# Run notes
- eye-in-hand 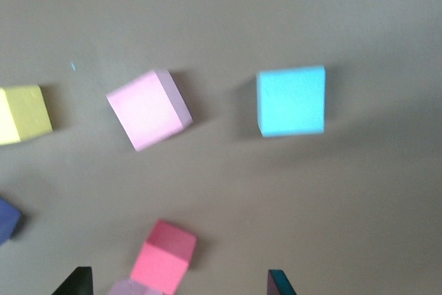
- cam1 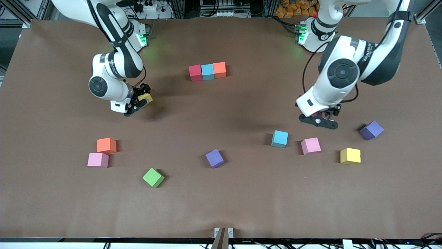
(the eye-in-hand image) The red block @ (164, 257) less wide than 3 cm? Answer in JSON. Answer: {"estimate": false}
